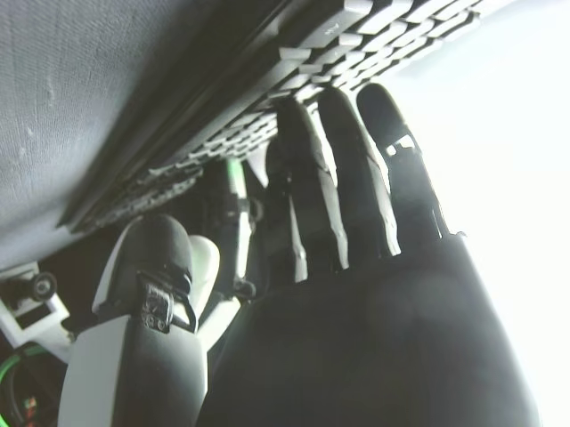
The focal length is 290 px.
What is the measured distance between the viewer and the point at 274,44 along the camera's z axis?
0.289 feet

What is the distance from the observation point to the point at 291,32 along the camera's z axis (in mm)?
84
